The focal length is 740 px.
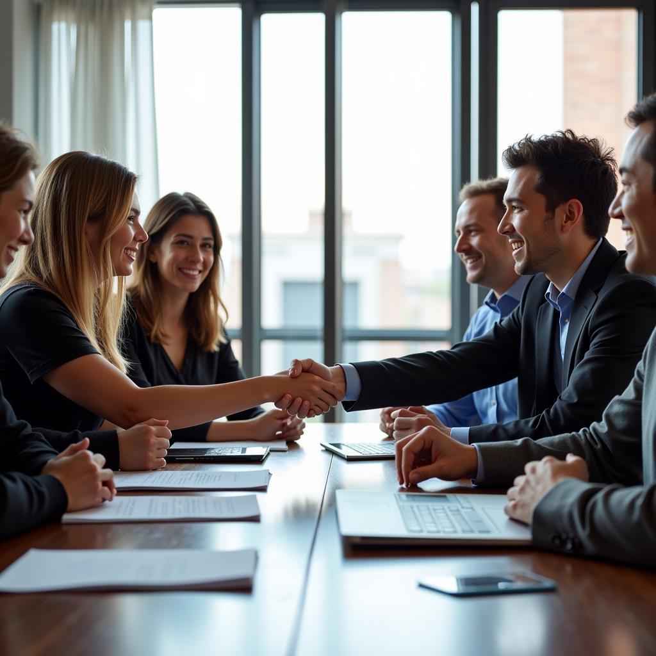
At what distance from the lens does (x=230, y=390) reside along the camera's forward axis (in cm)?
211

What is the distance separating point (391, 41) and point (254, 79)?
2.72 ft

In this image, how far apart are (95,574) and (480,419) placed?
213 centimetres

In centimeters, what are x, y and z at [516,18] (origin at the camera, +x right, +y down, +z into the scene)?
(108, -177, 423)

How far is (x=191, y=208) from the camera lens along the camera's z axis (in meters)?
3.02

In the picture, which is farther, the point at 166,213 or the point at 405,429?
the point at 166,213

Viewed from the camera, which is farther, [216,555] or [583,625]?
[216,555]

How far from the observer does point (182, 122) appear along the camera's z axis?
4.38 meters

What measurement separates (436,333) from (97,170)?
269cm

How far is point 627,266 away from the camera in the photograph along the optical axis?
1518mm

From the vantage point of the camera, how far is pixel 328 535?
4.00ft

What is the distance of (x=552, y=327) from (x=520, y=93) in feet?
8.52

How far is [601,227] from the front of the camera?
2.24m

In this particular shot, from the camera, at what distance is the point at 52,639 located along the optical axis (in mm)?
800

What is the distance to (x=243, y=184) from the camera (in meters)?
4.27

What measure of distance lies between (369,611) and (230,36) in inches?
159

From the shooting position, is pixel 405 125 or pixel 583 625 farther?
pixel 405 125

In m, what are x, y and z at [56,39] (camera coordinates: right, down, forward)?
(-1.54, -1.64, 4.20)

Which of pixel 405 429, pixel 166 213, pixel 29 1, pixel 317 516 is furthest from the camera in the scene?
pixel 29 1

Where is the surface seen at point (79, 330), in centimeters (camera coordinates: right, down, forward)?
(-64, 1, 189)

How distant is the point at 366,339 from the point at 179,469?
2.73 m

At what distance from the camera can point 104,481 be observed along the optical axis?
4.76ft

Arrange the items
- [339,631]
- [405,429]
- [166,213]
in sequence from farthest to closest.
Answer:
[166,213] → [405,429] → [339,631]
